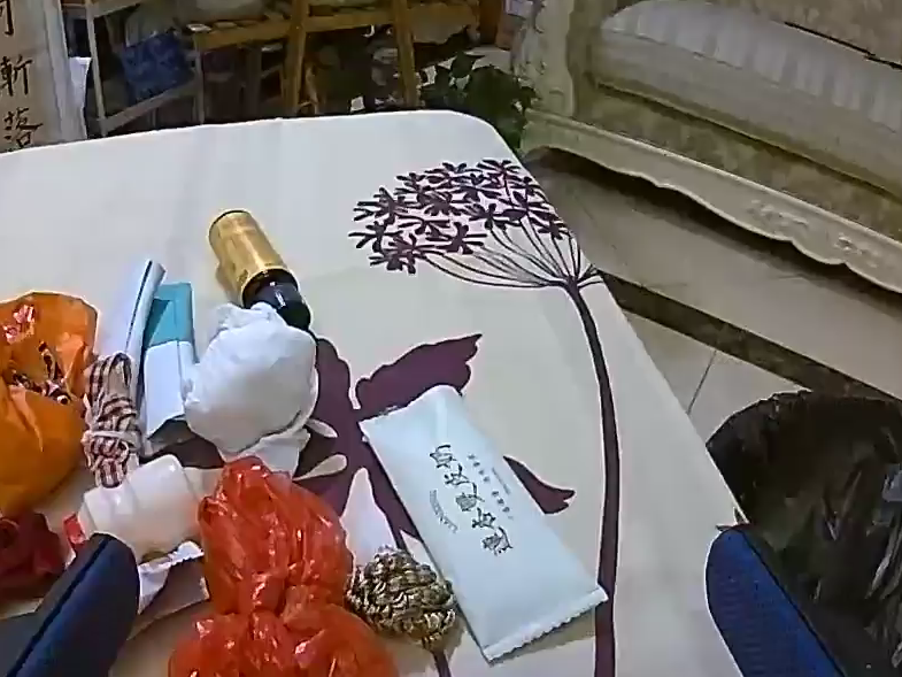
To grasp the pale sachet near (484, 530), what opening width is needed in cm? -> 3.3
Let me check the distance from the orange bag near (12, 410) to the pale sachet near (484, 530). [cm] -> 14.3
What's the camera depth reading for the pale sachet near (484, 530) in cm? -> 19.3
